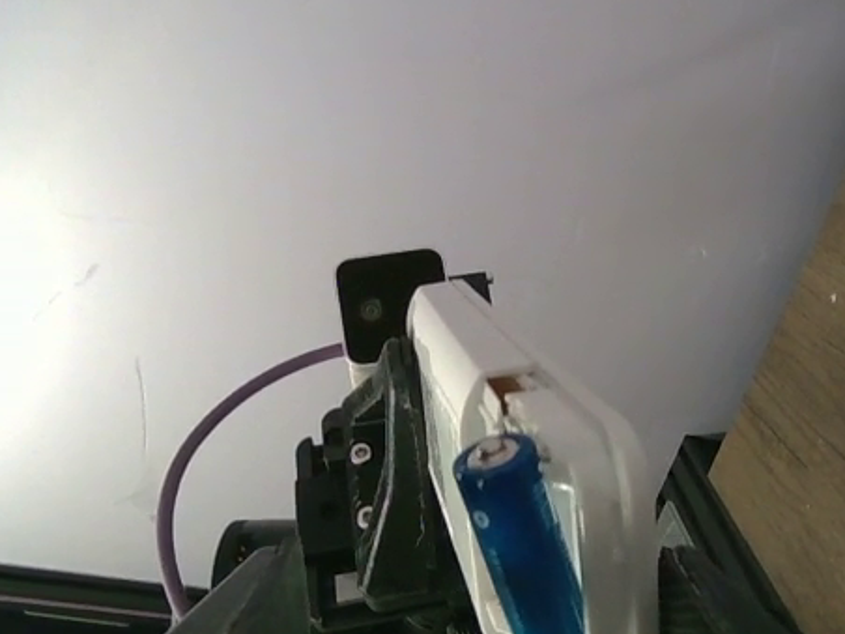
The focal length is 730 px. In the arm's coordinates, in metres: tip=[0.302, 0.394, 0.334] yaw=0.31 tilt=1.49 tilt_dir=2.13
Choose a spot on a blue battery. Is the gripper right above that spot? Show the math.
Blue battery: at (498, 474)
Spot straight below the gripper: (509, 588)
Gap right in the image ≈ 0.016 m
Gap up in the image ≈ 0.004 m
Image right, in the arm's axes = (cos(yaw), sin(yaw)) = (cos(0.31), sin(0.31)) = (0.952, 0.305)
Image up, in the arm's axes = (-sin(yaw), cos(yaw)) = (-0.305, 0.952)
Move = gap right × image right + gap up × image up = 0.016 × (0.952, 0.305) + 0.004 × (-0.305, 0.952) = (0.014, 0.009) m
Goal = tip + move = (0.302, 0.394) + (0.014, 0.009) = (0.316, 0.403) m
Distance to move = √(0.014² + 0.009²) = 0.017 m
Lined up (within 0.02 m)? 0.017 < 0.02, so yes
